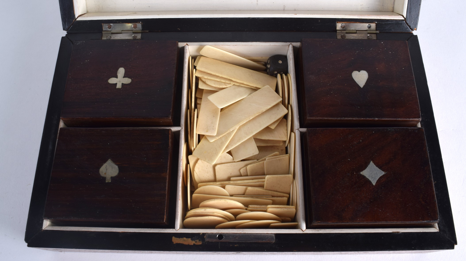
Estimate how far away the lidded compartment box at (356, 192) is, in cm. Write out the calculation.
Endpoints: (304, 177), (432, 177)
True size: about 8.9 cm
Size in the image = 432 - 304 = 128 px
Focal length: about 530 px
Distance from the camera = focal length * true size / size in the image = 530 * 8.9 / 128 = 36.9 cm
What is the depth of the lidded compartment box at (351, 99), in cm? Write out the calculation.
Endpoints: (299, 83), (415, 83)
True size: about 8.6 cm
Size in the image = 415 - 299 = 116 px
Distance from the camera = focal length * true size / size in the image = 530 * 8.6 / 116 = 39.3 cm
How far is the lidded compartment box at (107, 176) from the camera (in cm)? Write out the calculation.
Endpoints: (50, 176), (170, 176)
True size: about 8.4 cm
Size in the image = 170 - 50 = 120 px
Distance from the camera = focal length * true size / size in the image = 530 * 8.4 / 120 = 37.1 cm
